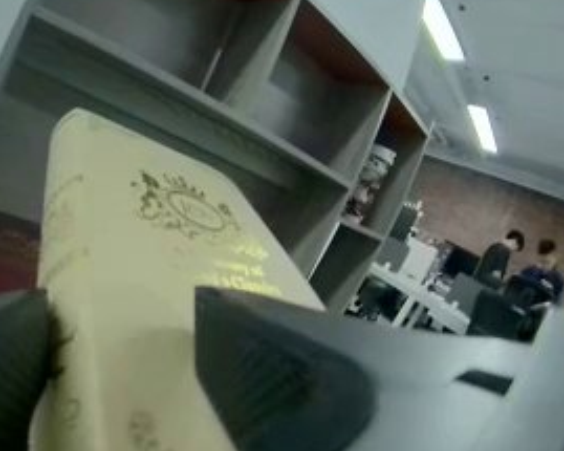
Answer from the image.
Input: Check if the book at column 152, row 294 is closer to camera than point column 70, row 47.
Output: yes
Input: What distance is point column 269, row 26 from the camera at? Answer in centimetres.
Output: about 41.3 centimetres
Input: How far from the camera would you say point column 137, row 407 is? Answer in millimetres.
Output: about 85 millimetres
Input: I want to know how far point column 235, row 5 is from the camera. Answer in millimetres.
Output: about 462 millimetres
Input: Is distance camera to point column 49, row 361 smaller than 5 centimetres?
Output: no
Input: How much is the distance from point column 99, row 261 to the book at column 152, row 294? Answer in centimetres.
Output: about 2.3 centimetres
